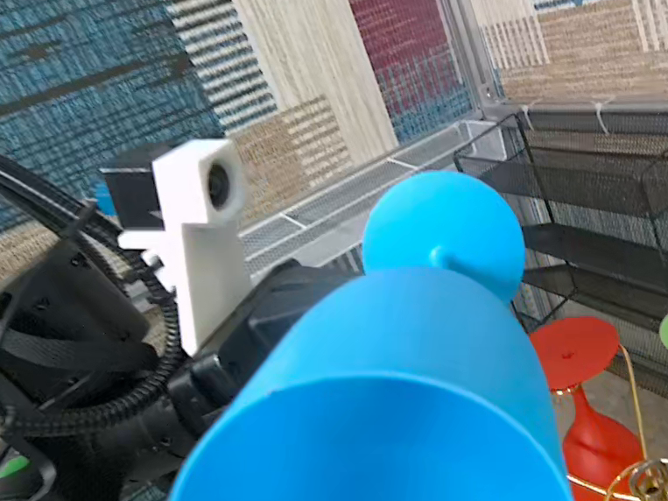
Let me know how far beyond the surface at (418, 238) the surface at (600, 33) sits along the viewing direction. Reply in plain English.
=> Approximately 365 millimetres.
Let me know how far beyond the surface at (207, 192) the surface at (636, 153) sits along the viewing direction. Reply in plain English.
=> Approximately 329 millimetres.
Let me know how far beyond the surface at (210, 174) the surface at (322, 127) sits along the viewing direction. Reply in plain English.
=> Approximately 520 millimetres.
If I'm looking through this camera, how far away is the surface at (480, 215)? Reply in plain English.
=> That's 267 millimetres.
